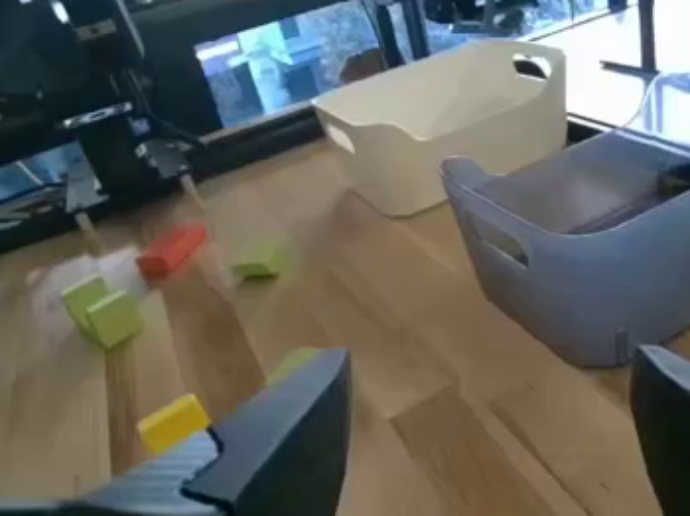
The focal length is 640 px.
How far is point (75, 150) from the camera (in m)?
0.750
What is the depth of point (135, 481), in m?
0.062
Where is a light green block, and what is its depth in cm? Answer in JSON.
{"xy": [117, 323], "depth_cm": 43.4}
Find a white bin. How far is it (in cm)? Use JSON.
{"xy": [454, 105], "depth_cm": 63.7}
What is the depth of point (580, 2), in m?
3.965
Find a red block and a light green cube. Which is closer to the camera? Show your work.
Red block: pixel (170, 251), depth ≈ 52.4 cm
Light green cube: pixel (261, 262), depth ≈ 46.3 cm
Compare the depths: 46.3 < 52.4
Answer: light green cube
